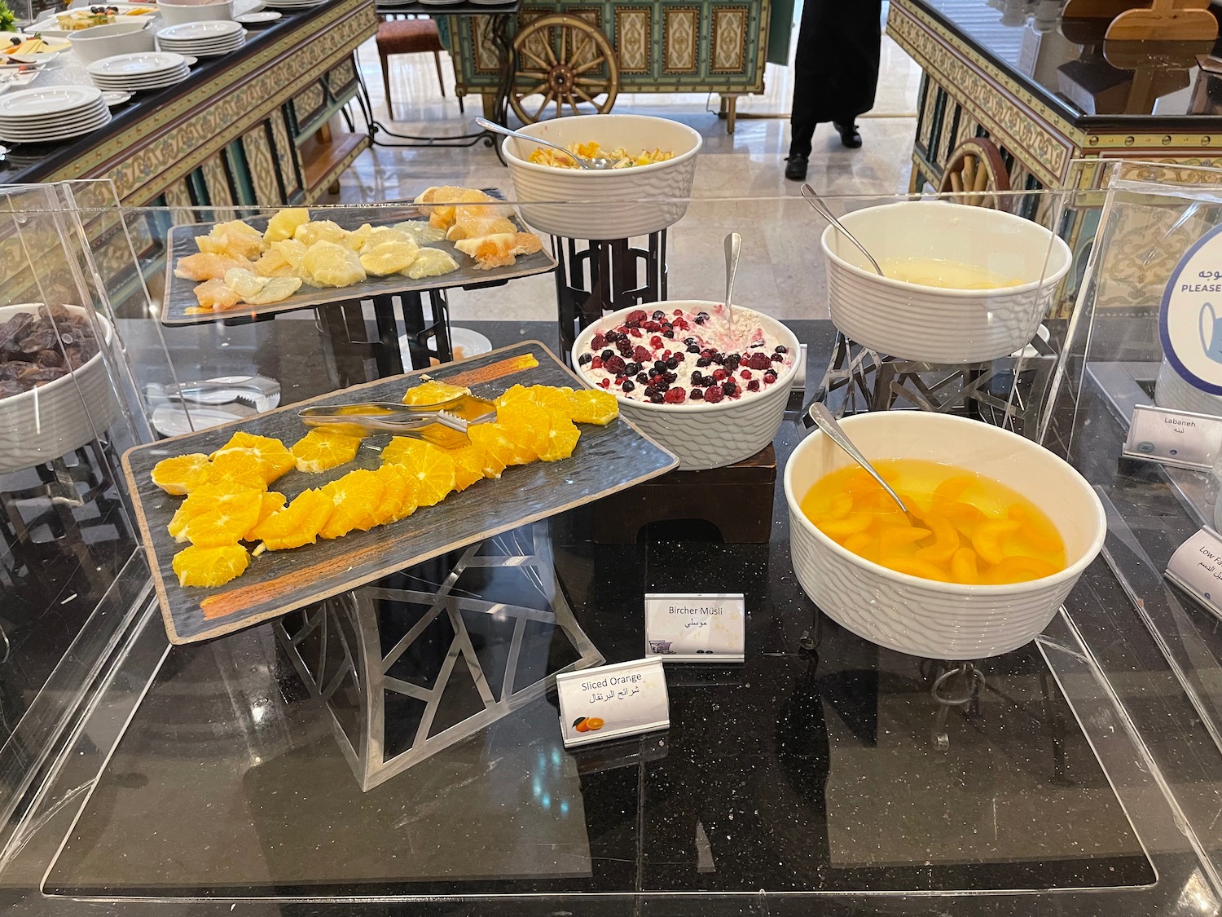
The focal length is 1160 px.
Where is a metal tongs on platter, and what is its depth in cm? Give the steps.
Location: (407, 417)
Edge pixels: (297, 415), (493, 420)
Span in the image = sqrt((493 - 297)**2 + (420 - 415)**2) = 196 px
True span ~ 20.3 cm
Depth = focal length * true span / span in the image = 1160 * 20.3 / 196 = 120.1 cm
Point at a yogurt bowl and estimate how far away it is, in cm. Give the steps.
Location: (704, 417)
Edge pixels: (572, 354), (782, 415)
Span in the image = sqrt((782 - 572)**2 + (415 - 354)**2) = 219 px
True span ~ 24.0 cm
Depth = focal length * true span / span in the image = 1160 * 24.0 / 219 = 127.1 cm
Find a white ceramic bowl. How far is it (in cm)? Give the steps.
Location: (931, 599)
Edge pixels: (789, 533), (1102, 543)
Span in the image = sqrt((1102 - 789)**2 + (543 - 533)**2) = 313 px
True span ~ 28.7 cm
Depth = focal length * true span / span in the image = 1160 * 28.7 / 313 = 106.4 cm
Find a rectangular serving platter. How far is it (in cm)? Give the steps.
Location: (402, 537)
Edge pixels: (153, 562), (637, 429)
Span in the image = sqrt((637 - 153)**2 + (562 - 429)**2) = 502 px
True span ~ 47.5 cm
Depth = focal length * true span / span in the image = 1160 * 47.5 / 502 = 109.8 cm
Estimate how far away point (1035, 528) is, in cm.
114.1
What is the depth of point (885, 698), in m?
1.22
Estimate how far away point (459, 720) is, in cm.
120.2
